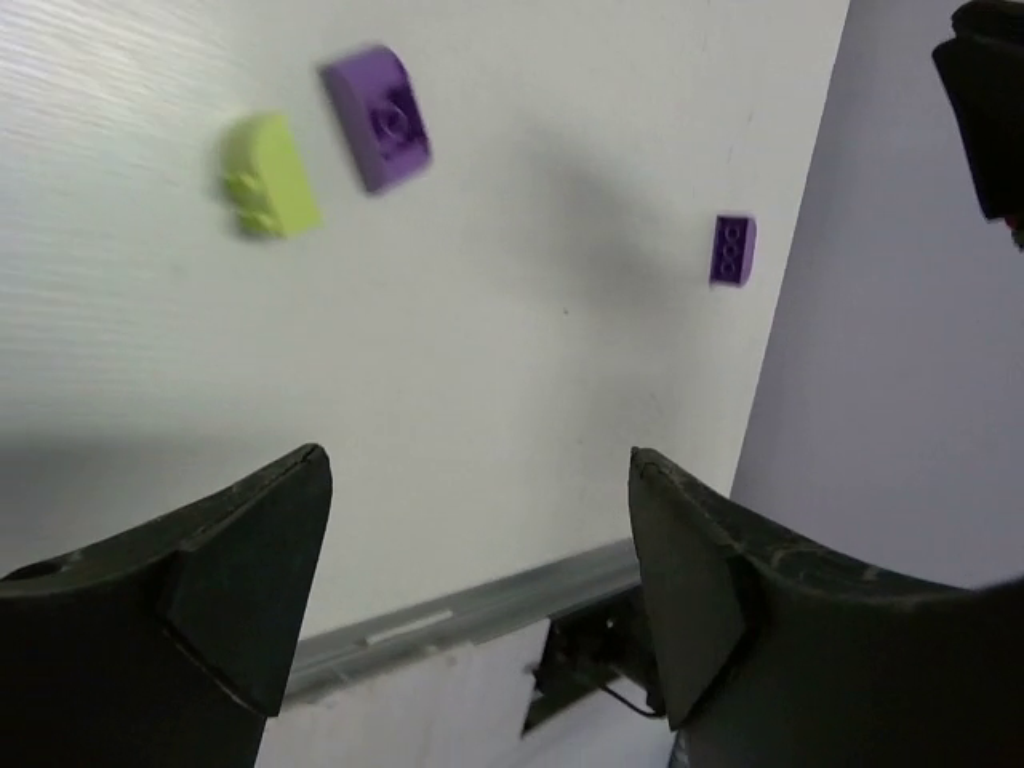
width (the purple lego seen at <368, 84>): 1.4 inches.
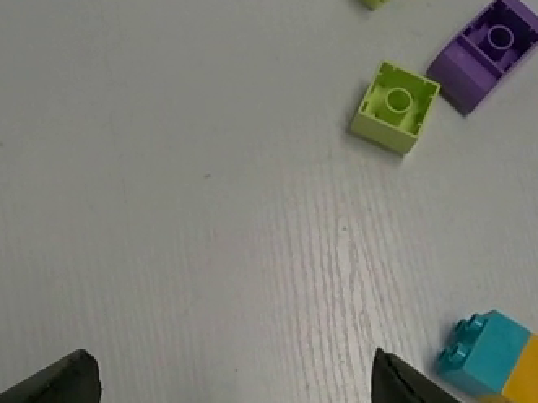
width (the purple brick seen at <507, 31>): 1.2 inches.
